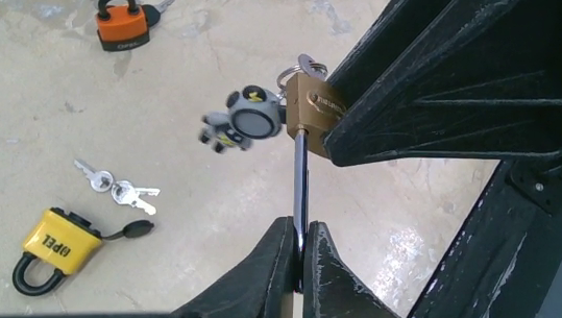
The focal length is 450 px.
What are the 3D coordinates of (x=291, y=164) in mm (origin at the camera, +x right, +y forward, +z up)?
(12, 454, -5)

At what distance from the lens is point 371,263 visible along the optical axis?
0.434 meters

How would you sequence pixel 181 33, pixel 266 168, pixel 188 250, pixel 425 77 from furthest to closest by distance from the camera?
pixel 181 33
pixel 266 168
pixel 188 250
pixel 425 77

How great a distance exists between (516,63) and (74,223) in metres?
0.344

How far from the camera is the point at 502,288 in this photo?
1.454 ft

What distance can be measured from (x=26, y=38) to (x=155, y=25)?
11.8 cm

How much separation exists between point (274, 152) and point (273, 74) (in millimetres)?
90

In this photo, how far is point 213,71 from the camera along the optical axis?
473 mm

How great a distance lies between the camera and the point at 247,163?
445mm

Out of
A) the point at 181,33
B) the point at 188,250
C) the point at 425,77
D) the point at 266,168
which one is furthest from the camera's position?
the point at 181,33

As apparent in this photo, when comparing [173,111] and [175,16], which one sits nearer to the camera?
[173,111]

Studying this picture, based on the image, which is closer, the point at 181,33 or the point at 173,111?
the point at 173,111

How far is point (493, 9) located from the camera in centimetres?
11.1

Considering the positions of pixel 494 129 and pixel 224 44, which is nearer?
pixel 494 129

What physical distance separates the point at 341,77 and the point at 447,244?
345 millimetres

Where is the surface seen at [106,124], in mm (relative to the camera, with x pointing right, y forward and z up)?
(-160, 431, 32)

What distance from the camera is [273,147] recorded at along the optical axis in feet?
1.497

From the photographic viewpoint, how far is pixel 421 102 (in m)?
0.140

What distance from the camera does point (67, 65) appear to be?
44.4 cm

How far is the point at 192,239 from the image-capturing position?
0.410 metres

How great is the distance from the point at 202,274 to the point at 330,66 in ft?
0.857

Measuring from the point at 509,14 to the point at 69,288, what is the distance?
37.9cm

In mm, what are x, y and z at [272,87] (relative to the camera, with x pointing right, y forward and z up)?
(-8, 480, 77)
